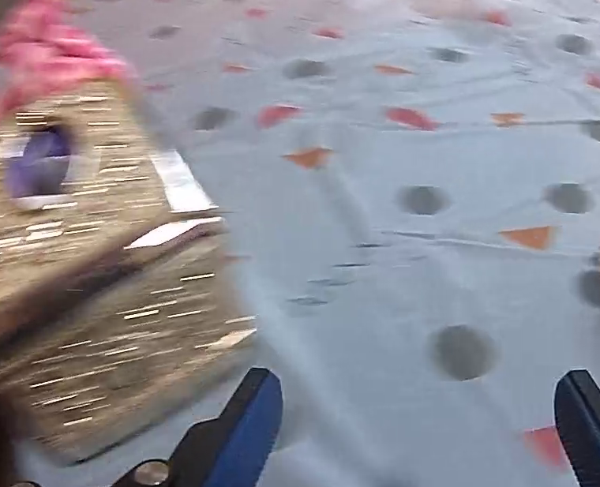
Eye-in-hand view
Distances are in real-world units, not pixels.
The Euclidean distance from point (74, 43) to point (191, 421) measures 28.0 cm.
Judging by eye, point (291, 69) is 44.1 cm from the camera.
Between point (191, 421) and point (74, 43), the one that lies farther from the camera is point (74, 43).
